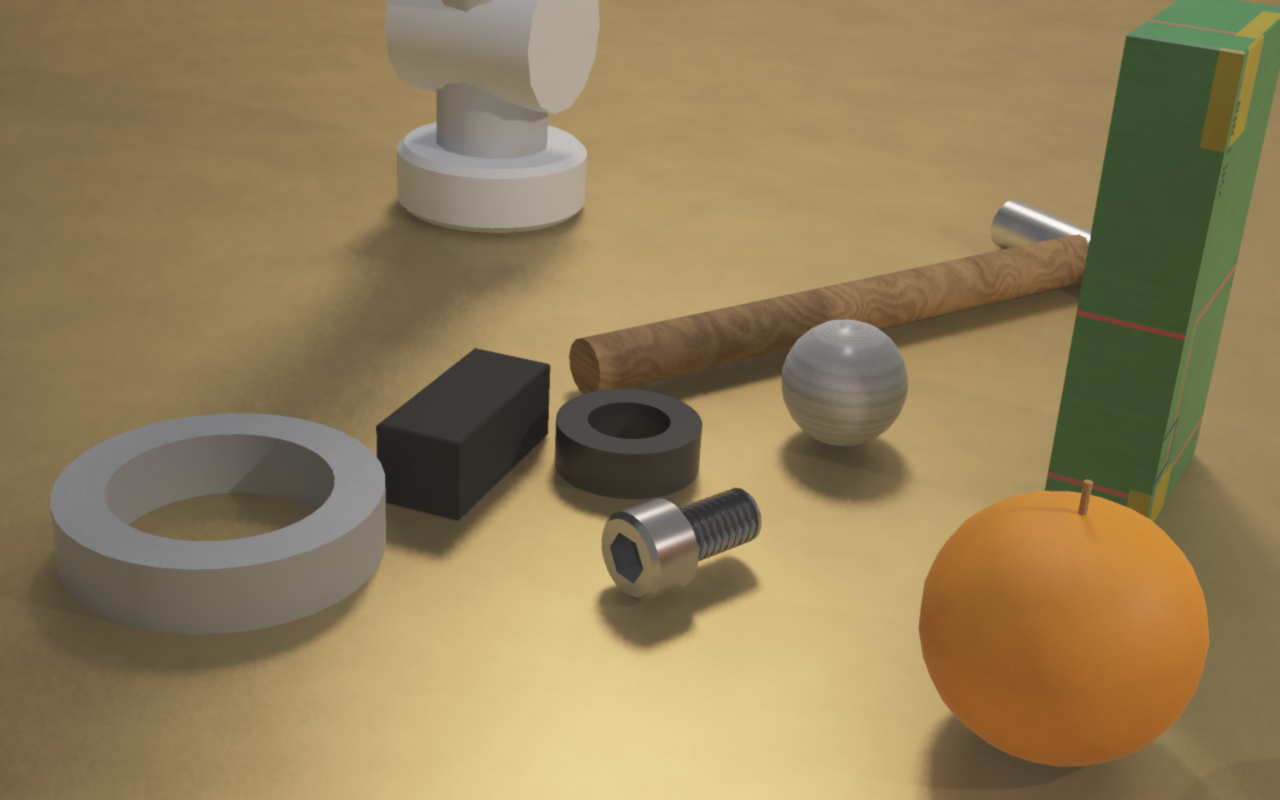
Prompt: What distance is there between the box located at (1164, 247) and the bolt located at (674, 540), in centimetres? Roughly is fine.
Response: 20 centimeters

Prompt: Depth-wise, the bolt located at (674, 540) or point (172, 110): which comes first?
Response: The bolt located at (674, 540)

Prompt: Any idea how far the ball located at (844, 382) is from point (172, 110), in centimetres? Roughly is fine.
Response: 58 centimeters

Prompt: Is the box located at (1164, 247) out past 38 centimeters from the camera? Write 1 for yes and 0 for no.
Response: 1

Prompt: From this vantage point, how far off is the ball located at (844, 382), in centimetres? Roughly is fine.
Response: 63 centimeters

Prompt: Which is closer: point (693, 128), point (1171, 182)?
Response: Point (1171, 182)

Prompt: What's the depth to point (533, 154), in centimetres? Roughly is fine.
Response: 88 centimeters

